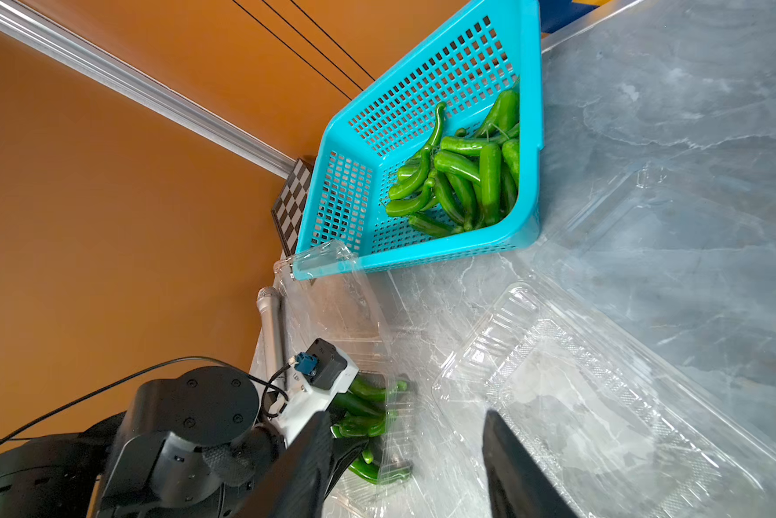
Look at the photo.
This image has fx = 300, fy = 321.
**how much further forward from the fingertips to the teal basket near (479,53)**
Approx. 35.1cm.

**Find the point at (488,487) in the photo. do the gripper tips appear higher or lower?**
Higher.

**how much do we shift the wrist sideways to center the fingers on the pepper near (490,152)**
Right by 8.7cm.

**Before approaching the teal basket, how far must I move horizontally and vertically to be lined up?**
Right by 8.5cm; up by 13.3cm.

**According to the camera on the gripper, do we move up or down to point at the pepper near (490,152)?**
Up.

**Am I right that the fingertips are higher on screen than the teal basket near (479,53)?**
No.

